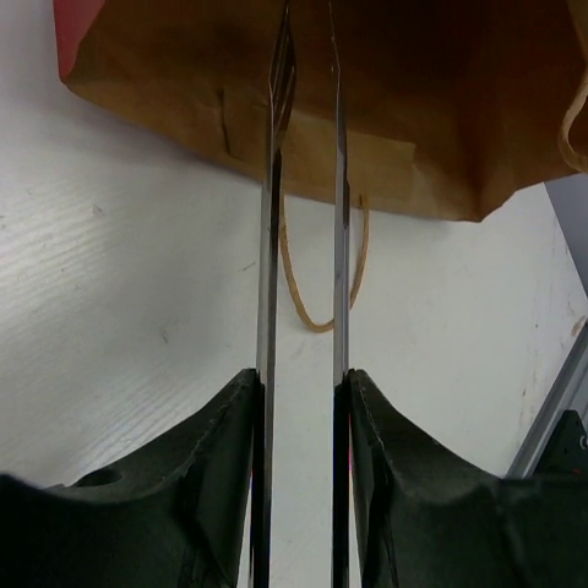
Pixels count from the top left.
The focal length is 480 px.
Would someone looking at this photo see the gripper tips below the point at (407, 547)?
No
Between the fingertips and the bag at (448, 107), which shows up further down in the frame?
The fingertips
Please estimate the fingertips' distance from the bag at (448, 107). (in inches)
Approx. 11.7 inches
